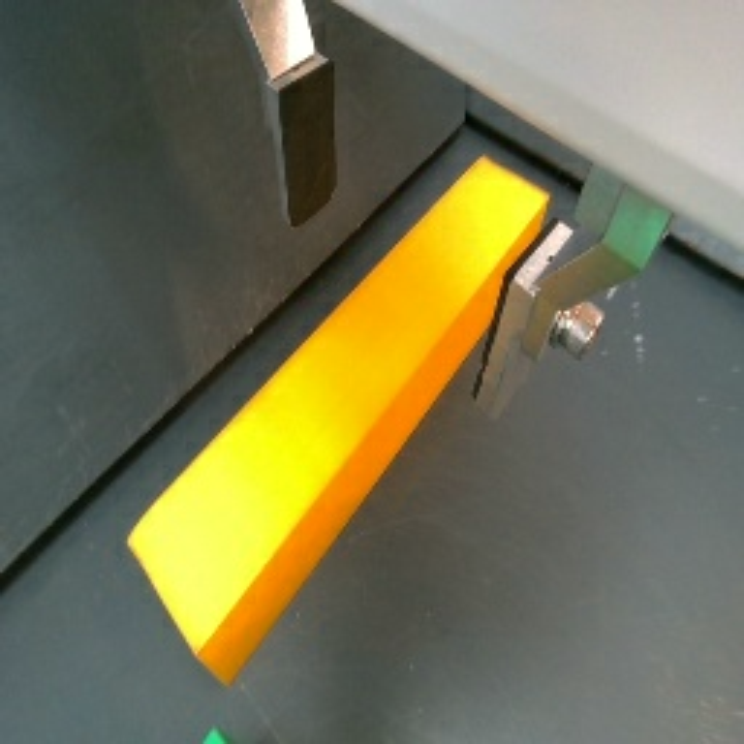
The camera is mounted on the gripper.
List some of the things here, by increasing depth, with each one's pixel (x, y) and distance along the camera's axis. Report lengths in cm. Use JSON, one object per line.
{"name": "green block", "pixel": [637, 225], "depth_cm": 8.8}
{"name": "yellow rectangular block", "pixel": [233, 539], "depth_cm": 13.5}

